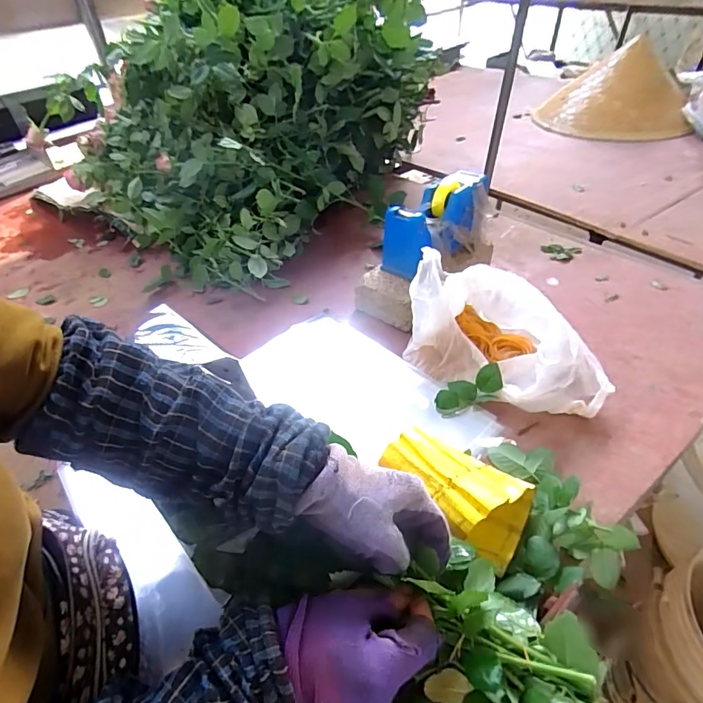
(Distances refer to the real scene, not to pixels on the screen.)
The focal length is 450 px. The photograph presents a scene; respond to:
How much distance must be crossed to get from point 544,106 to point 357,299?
1.074 metres

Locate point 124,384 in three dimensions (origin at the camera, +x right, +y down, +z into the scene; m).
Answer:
(-0.160, 0.024, 0.301)

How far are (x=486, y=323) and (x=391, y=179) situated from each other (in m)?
0.588

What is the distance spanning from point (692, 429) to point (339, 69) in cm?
76.2

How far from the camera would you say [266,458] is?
289 millimetres

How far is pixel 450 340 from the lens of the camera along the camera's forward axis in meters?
0.616

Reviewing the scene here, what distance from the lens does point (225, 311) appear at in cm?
74.6

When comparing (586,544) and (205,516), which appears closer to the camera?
(205,516)

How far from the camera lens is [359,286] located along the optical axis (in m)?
0.720

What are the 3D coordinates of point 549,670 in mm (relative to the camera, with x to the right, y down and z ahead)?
(126, 207, 285)

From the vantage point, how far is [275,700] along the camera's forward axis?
0.251 m

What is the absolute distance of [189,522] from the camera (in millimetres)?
371

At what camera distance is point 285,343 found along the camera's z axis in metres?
0.706

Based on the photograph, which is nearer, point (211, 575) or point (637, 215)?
point (211, 575)

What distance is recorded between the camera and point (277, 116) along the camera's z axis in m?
0.858

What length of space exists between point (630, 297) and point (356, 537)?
664 mm

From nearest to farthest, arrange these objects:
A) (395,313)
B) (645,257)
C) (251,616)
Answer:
(251,616)
(395,313)
(645,257)

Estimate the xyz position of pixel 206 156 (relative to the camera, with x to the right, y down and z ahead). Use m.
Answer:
(-0.271, -0.353, 0.839)

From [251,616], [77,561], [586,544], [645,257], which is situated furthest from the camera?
[645,257]

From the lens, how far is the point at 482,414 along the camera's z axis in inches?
21.99

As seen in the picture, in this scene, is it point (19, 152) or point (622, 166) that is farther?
point (19, 152)

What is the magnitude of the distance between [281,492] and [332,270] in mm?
618

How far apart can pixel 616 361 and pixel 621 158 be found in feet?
2.462
